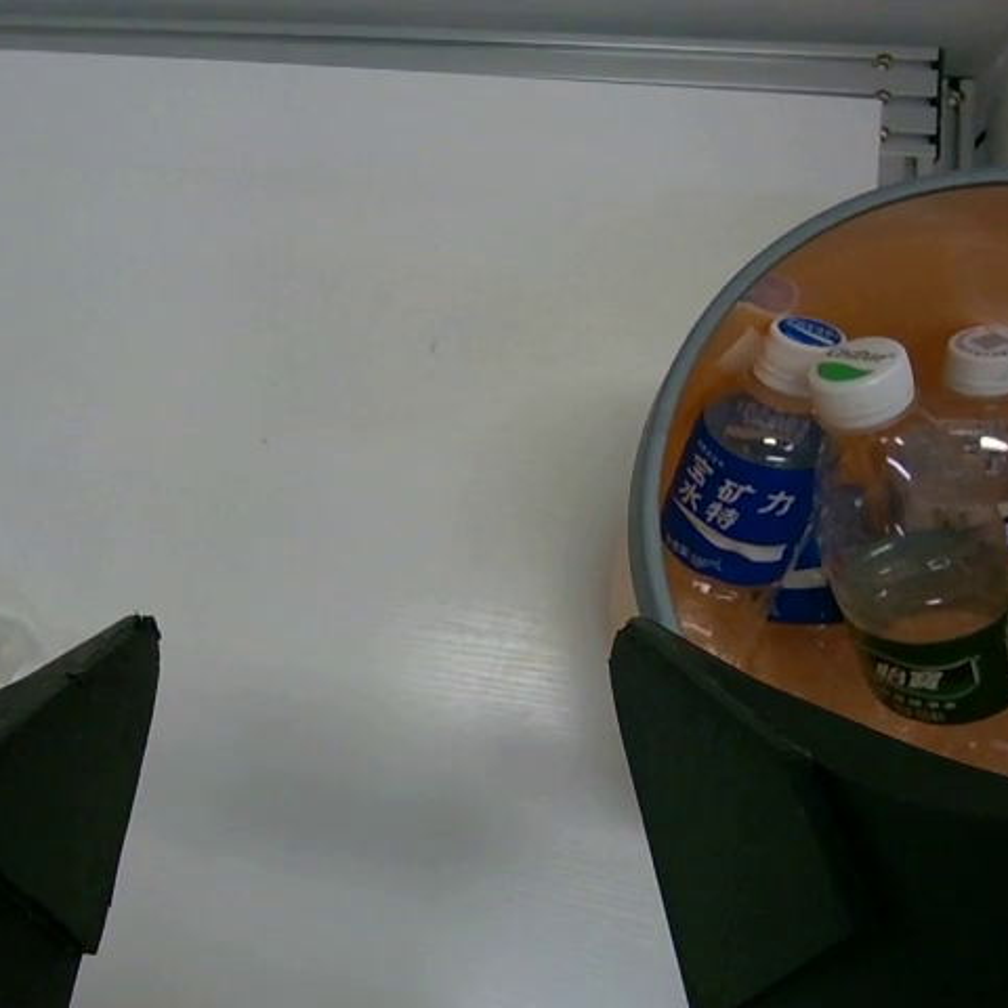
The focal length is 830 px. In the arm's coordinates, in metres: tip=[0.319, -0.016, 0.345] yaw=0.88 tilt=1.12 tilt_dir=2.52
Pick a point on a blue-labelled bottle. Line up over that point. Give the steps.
Blue-labelled bottle: pixel (733, 494)
Where the gripper would land: (477, 700)
Error right in the image ≈ 0.120 m
Error up in the image ≈ 0.080 m
Image right, in the arm's axes = (cos(yaw), sin(yaw)) = (cos(0.88), sin(0.88)) = (0.637, 0.771)
Image up, in the arm's axes = (-sin(yaw), cos(yaw)) = (-0.771, 0.637)
Move = error right × image right + error up × image up = 0.120 × (0.637, 0.771) + 0.080 × (-0.771, 0.637) = (0.015, 0.143) m
Goal = tip + move = (0.319, -0.016) + (0.015, 0.143) = (0.334, 0.127) m
Length of the move = √(0.015² + 0.143²) = 0.144 m
Already lined up (within 0.02 m)? 0.144 ≥ 0.02, so no
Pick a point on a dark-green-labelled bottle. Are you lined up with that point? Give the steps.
Dark-green-labelled bottle: pixel (925, 618)
Where the gripper would land: (477, 700)
Error right in the image ≈ 0.185 m
Error up in the image ≈ 0.023 m
Image right, in the arm's axes = (cos(yaw), sin(yaw)) = (cos(0.88), sin(0.88)) = (0.637, 0.771)
Image up, in the arm's axes = (-sin(yaw), cos(yaw)) = (-0.771, 0.637)
Move = error right × image right + error up × image up = 0.185 × (0.637, 0.771) + 0.023 × (-0.771, 0.637) = (0.100, 0.157) m
Goal = tip + move = (0.319, -0.016) + (0.100, 0.157) = (0.419, 0.141) m
Length of the move = √(0.100² + 0.157²) = 0.186 m
Lined up (within 0.02 m)? 0.186 ≥ 0.02, so no
